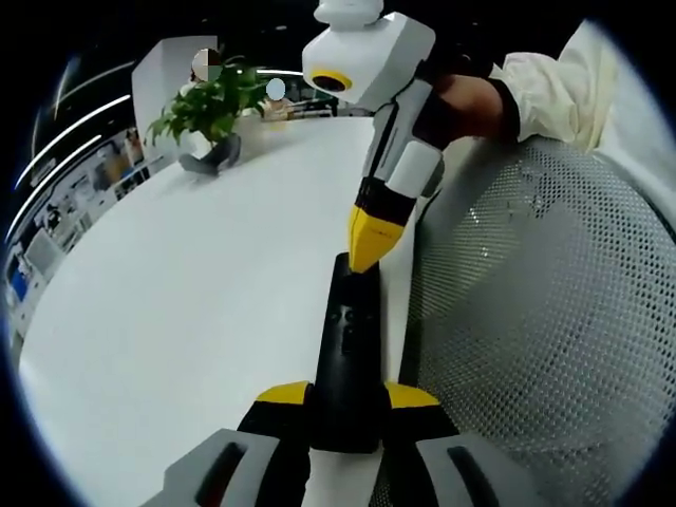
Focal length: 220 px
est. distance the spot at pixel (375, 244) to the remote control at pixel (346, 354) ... 6.7 centimeters
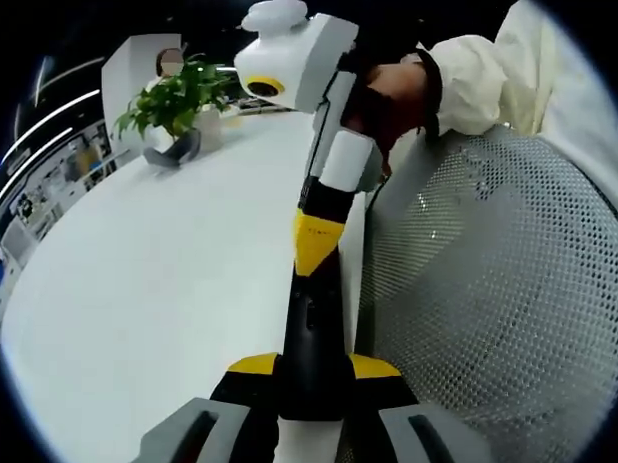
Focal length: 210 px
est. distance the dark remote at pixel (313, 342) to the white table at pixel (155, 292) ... 16.0 centimeters
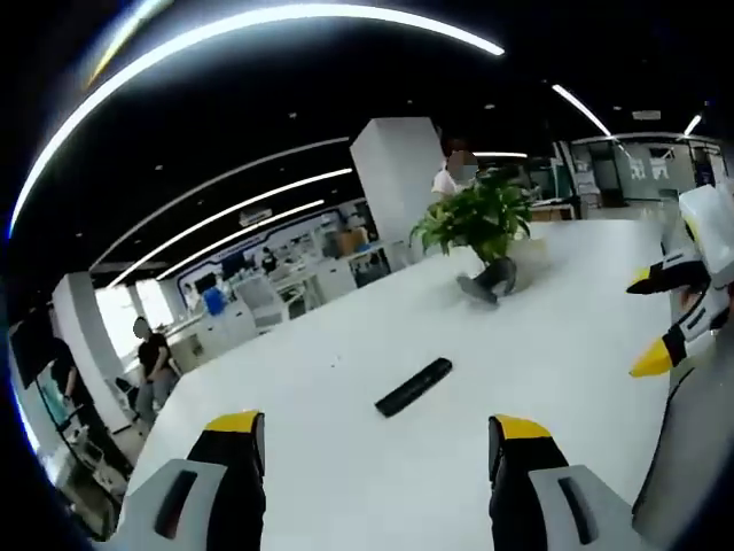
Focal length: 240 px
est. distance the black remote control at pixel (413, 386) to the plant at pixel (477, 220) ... 44.1 centimeters
